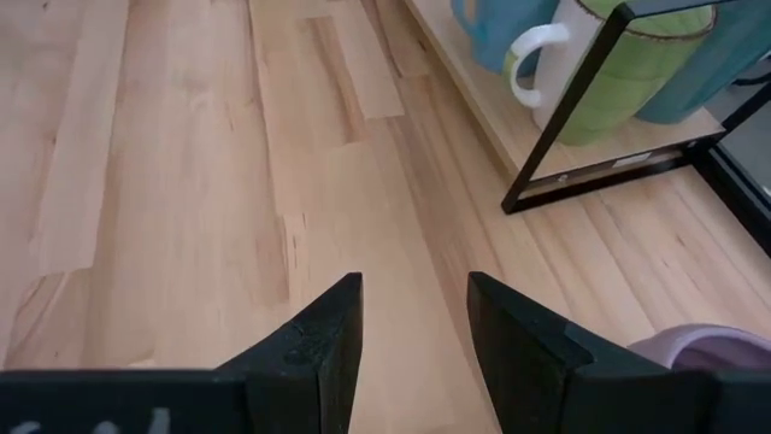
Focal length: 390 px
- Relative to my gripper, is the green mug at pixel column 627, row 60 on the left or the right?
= right
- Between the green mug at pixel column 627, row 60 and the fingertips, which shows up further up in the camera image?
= the green mug at pixel column 627, row 60
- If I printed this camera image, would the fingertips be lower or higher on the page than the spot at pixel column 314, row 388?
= higher
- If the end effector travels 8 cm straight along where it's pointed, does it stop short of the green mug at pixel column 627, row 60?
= yep
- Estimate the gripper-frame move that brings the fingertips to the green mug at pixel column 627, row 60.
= 13.6 cm right, 6.3 cm up, 15.5 cm forward
